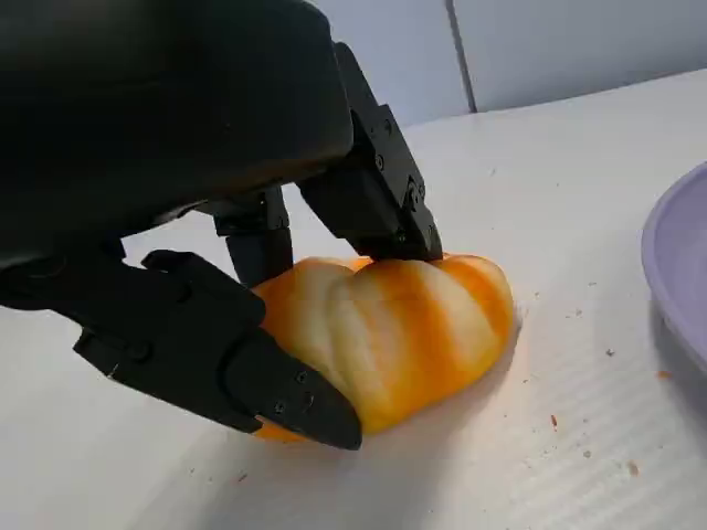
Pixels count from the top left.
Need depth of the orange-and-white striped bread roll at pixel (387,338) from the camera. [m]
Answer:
Roughly 0.134 m
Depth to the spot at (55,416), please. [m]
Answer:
Roughly 0.224 m
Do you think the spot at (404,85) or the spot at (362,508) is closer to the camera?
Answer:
The spot at (362,508)
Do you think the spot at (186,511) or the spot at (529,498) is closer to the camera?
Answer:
The spot at (529,498)
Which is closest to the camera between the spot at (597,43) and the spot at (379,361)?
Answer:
The spot at (379,361)
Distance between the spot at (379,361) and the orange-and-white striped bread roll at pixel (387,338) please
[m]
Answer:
Roughly 0.008 m
